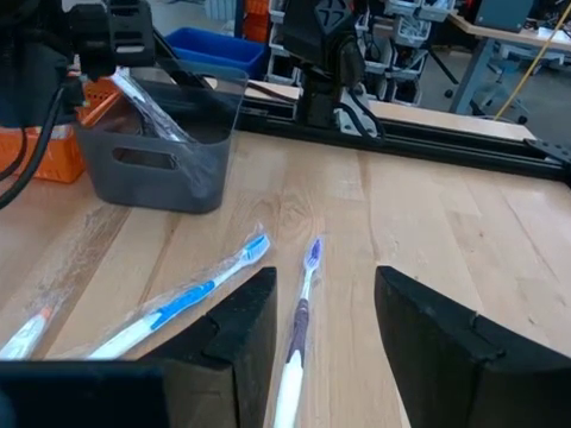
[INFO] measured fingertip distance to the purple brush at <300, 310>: 20 cm
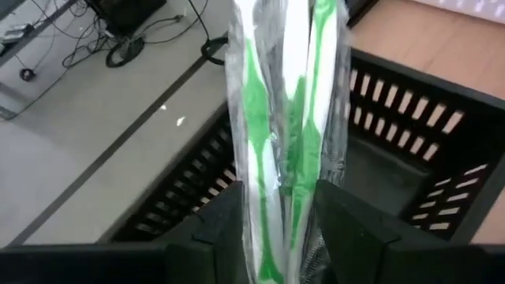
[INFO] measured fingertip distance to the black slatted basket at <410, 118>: 7 cm
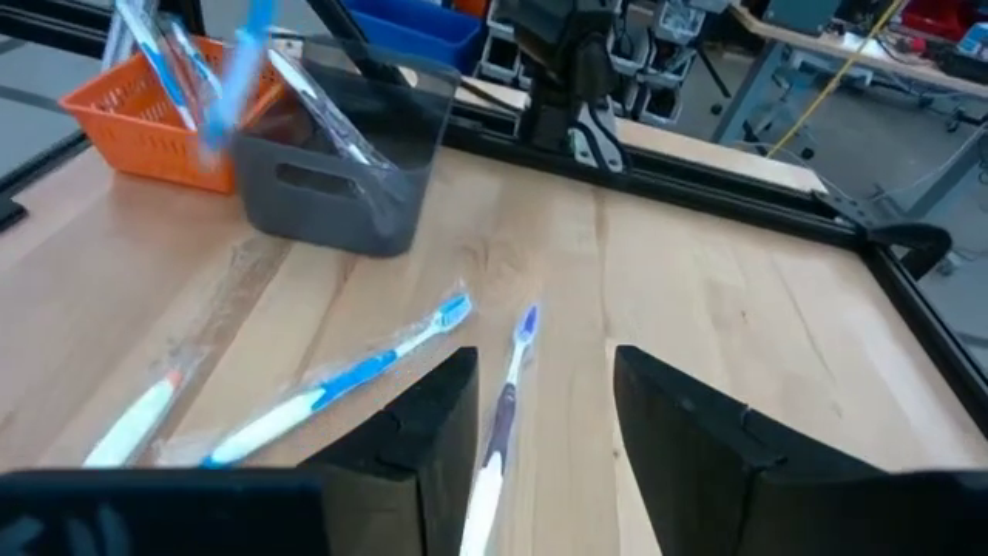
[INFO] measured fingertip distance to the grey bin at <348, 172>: 25 cm
